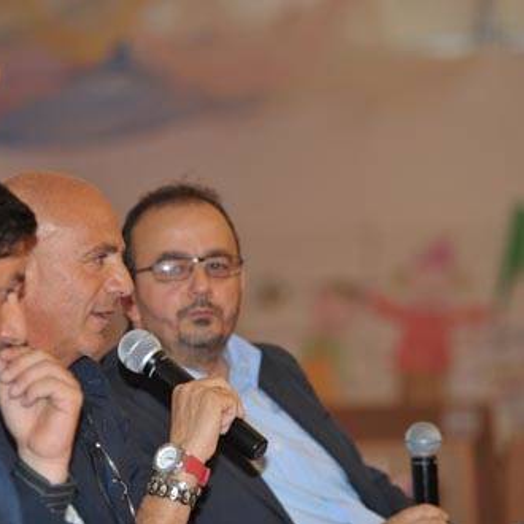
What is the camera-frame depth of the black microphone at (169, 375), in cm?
583.0
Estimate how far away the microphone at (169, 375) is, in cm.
583.0
